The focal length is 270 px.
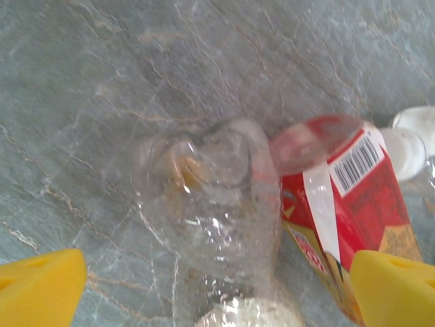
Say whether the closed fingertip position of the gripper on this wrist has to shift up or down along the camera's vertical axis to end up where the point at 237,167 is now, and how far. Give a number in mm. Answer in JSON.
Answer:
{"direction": "up", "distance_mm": 33}

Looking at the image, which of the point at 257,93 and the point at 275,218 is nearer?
the point at 275,218

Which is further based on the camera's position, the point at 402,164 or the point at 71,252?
the point at 402,164

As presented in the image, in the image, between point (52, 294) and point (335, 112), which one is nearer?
point (52, 294)

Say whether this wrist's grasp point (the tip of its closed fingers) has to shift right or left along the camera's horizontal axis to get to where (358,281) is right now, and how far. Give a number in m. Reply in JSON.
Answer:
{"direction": "right", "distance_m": 0.048}

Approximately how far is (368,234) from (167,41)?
156 millimetres

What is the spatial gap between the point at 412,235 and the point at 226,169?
5.02 inches

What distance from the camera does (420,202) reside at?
0.866 ft

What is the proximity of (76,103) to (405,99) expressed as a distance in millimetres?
268

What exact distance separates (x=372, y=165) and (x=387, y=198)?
0.073 feet

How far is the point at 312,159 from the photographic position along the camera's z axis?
0.438 ft

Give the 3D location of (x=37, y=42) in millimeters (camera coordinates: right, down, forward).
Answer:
(-88, -60, 131)

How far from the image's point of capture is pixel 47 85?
135mm

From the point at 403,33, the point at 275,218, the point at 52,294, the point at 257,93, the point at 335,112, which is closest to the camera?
the point at 52,294

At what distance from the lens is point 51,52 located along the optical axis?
0.440 feet

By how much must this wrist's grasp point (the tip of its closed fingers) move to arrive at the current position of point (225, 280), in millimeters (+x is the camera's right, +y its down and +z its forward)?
(4, 19, 31)

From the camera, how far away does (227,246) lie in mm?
118

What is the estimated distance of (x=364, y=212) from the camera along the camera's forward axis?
13.9cm

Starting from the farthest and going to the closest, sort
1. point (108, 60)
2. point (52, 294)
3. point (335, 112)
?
point (335, 112) > point (108, 60) > point (52, 294)

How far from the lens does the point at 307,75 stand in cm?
19.6

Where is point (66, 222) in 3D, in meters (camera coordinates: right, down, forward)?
(-0.080, 0.032, 0.144)

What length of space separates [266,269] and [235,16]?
0.152 m

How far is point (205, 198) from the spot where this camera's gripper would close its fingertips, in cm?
2.7

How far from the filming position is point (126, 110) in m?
0.150

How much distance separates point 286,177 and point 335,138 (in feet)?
0.110

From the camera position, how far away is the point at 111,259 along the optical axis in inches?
6.08

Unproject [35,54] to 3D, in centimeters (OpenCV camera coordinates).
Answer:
(-8.9, -5.5, 13.2)
